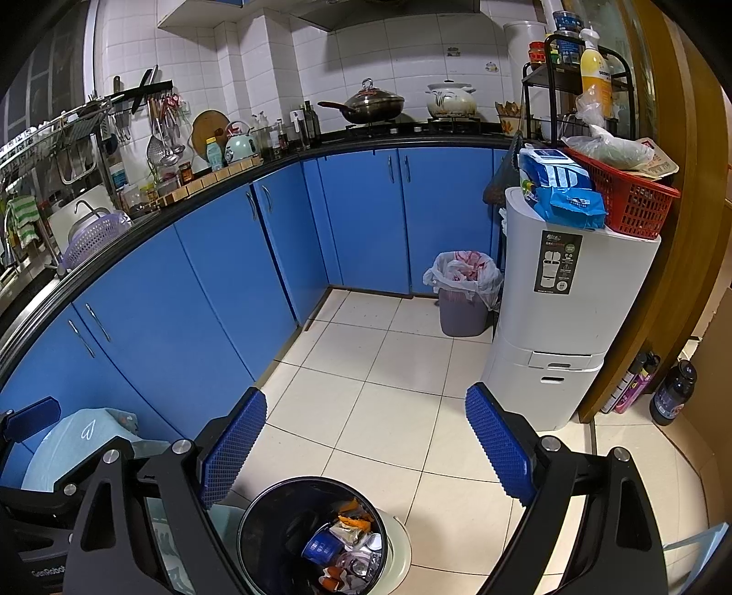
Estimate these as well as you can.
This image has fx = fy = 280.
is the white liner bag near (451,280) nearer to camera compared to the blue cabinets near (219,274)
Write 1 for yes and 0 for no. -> 0
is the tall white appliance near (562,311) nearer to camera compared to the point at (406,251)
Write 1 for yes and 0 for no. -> 1
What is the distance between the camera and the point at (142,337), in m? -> 0.574 meters.
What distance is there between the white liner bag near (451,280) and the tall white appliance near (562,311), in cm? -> 53.7 centimeters.
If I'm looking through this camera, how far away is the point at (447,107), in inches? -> 36.8 inches.
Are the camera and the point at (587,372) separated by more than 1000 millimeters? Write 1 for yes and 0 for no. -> 0
